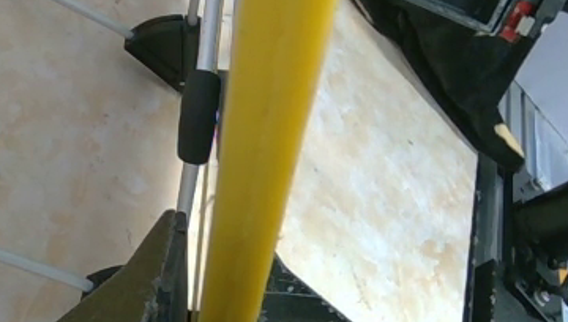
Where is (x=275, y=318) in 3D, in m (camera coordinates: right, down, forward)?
(-0.001, 0.021, 0.093)

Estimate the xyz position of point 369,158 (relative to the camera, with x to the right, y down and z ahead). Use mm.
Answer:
(62, -2, 518)

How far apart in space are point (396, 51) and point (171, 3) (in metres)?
0.301

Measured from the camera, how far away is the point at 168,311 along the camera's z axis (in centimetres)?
9.6

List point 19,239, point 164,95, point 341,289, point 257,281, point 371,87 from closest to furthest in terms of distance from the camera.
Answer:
point 257,281, point 19,239, point 164,95, point 341,289, point 371,87

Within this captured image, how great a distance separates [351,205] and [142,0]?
0.191 meters

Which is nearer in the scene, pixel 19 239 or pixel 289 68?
pixel 289 68

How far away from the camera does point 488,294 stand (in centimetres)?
53.8

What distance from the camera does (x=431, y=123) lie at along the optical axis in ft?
2.108

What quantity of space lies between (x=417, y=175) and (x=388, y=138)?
0.126ft

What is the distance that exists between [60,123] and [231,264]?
0.262 m

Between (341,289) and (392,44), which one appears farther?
(392,44)

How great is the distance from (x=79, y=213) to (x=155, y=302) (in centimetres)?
21.4

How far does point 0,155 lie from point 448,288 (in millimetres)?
342

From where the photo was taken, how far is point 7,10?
321 millimetres

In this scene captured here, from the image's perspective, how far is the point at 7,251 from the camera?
25.8 cm

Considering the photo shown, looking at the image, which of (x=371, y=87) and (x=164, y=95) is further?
(x=371, y=87)

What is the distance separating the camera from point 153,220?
32.8 centimetres

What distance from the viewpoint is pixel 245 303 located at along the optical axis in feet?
0.256

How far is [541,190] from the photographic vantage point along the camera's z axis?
0.736 metres

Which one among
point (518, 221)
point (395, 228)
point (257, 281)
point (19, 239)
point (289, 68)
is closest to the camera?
point (289, 68)

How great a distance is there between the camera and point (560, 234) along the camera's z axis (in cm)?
61.9

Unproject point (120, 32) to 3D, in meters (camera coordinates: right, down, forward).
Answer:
(-0.093, -0.073, 0.375)
